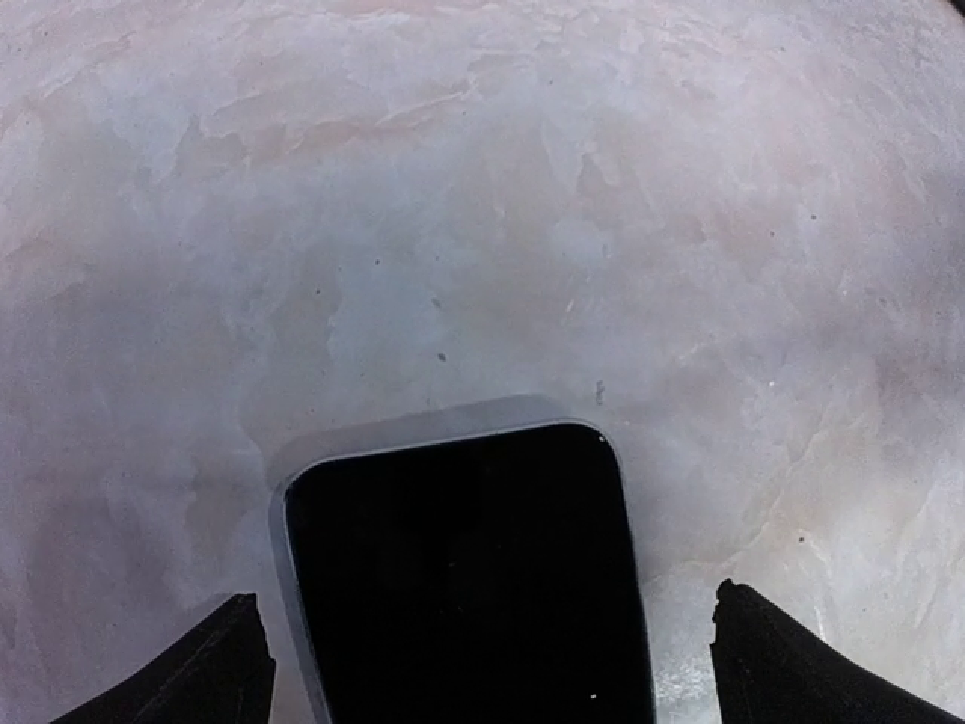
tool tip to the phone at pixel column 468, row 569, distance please The gap is 1.4cm.
